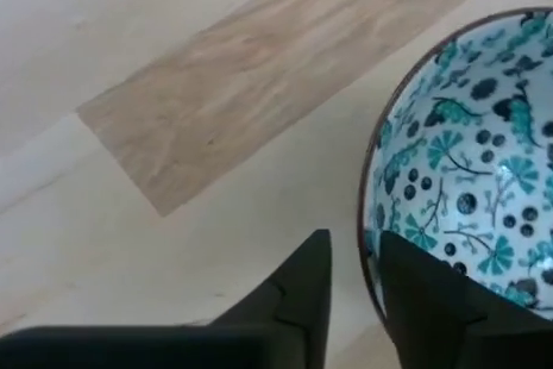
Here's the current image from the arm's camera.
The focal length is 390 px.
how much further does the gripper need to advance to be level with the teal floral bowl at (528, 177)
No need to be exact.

Around 4 centimetres.

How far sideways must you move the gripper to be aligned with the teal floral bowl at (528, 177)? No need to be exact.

Right: 7 centimetres.

